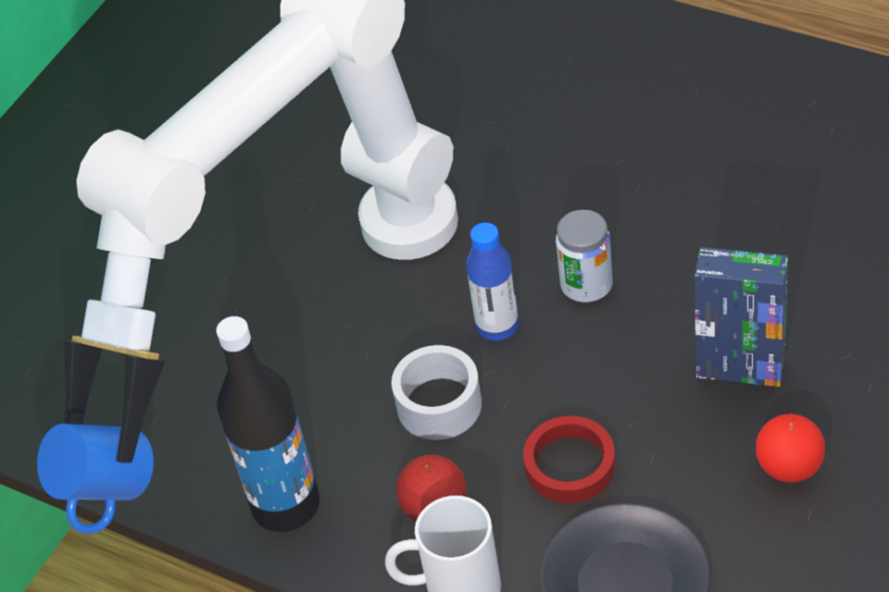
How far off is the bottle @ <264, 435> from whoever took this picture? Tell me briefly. About 6.4 ft.
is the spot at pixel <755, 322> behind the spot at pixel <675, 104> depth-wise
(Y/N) N.
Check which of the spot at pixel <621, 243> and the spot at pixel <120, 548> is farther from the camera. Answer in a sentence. The spot at pixel <120, 548> is further.
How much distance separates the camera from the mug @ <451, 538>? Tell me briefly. Approximately 6.6 ft.
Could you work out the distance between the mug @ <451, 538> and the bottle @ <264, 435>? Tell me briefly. Approximately 0.7 ft.
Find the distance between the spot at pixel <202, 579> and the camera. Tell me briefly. Approximately 9.7 ft.
